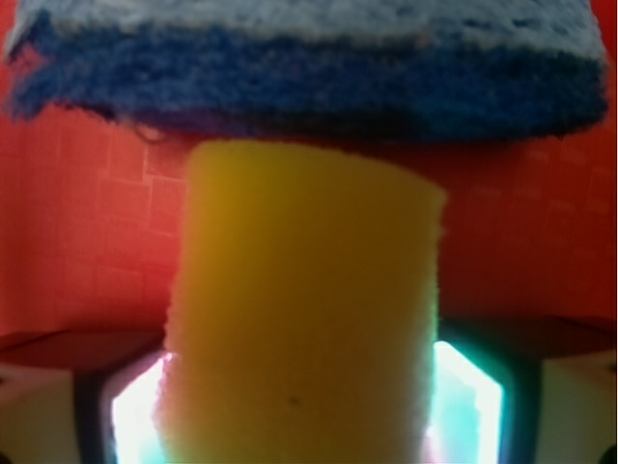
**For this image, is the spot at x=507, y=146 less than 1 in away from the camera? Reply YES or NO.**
NO

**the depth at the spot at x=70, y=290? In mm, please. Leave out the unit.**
60

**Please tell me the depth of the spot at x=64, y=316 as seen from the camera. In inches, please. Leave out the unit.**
2.4

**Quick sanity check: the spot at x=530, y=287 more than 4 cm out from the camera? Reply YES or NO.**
YES

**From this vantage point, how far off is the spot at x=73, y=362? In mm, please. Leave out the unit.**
45

